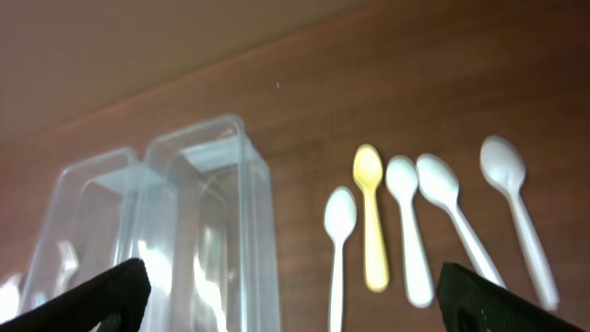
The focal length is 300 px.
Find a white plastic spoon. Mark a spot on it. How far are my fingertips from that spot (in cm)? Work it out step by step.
Where the fingertips would meet: at (291, 274), depth ≈ 9.5 cm
White plastic spoon: at (400, 176), depth ≈ 33.7 cm
Ahead = object depth - fingertip depth = 33.7 - 9.5 = 24.2 cm
Right of the fingertips ≈ 12.2 cm
Down from the fingertips ≈ -2.2 cm
Distance = √(ahead² + right² + down²) = √(24.2² + 12.2² + (-2.2)²) = 27.2 cm
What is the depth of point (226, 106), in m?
0.488
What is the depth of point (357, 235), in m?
0.332
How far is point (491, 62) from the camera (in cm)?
36.8
